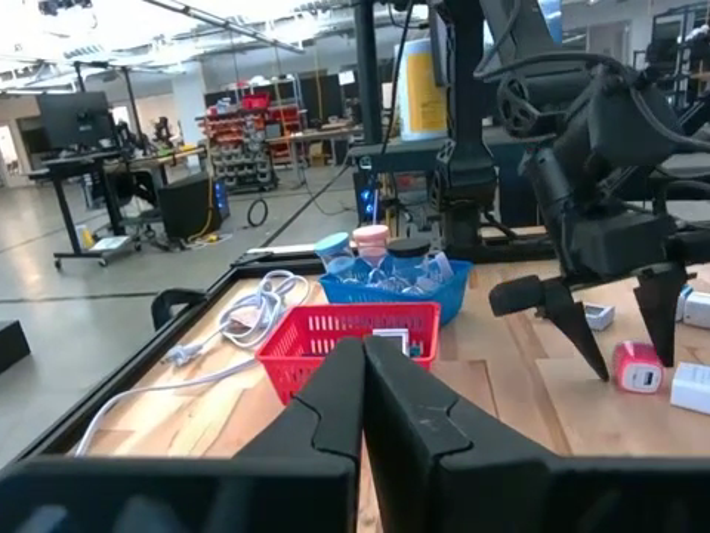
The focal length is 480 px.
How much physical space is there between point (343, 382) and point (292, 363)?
327mm

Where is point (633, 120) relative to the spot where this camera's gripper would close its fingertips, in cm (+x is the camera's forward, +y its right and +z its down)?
(24.4, 19.5, -12.3)

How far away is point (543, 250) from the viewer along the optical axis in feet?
2.339

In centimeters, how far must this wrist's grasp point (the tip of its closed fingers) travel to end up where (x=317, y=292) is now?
57.7

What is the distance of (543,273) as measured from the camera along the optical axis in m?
0.662

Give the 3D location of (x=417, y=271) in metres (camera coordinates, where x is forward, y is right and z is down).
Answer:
(0.511, 0.065, 0.006)

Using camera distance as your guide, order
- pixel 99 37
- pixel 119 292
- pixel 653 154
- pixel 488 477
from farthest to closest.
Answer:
pixel 99 37 → pixel 119 292 → pixel 653 154 → pixel 488 477

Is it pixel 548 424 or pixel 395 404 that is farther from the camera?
pixel 548 424

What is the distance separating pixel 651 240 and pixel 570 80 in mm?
170

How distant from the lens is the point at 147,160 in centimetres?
419.8

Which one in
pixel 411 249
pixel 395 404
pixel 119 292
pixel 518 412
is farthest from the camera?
pixel 119 292

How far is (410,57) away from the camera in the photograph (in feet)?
3.388

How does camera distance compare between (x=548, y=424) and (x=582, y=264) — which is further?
(x=582, y=264)

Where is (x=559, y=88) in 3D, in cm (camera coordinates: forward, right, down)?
(43.6, 17.9, -15.7)

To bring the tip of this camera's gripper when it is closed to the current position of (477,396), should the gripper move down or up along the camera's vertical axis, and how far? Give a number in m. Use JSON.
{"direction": "down", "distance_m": 0.091}

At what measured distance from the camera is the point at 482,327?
53.1cm

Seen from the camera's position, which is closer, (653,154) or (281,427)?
(281,427)

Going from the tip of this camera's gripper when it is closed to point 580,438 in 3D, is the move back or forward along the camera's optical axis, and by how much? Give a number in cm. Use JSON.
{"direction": "forward", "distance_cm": 24.5}

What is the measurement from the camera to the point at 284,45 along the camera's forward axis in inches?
191.86

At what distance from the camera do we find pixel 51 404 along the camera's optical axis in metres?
1.990

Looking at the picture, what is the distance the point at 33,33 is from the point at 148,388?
5546 mm

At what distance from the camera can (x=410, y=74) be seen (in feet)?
3.437

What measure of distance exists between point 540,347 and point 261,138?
4.935m

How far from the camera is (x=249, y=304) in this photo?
621 mm

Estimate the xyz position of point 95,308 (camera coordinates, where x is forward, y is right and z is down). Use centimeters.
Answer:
(303.9, -172.4, 28.0)

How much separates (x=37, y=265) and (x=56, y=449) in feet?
14.946

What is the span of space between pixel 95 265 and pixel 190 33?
250.7 centimetres
